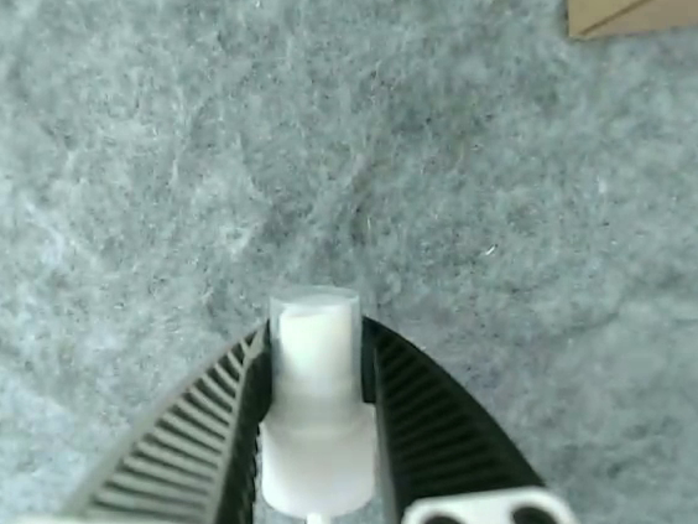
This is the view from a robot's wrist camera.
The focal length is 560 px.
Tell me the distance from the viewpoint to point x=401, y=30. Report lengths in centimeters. 14.0
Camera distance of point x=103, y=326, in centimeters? 15.2
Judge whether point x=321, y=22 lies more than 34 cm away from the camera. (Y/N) N
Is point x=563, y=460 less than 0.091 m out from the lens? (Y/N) N
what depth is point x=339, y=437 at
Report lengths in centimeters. 12.2
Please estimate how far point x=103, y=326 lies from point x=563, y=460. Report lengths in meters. 0.133
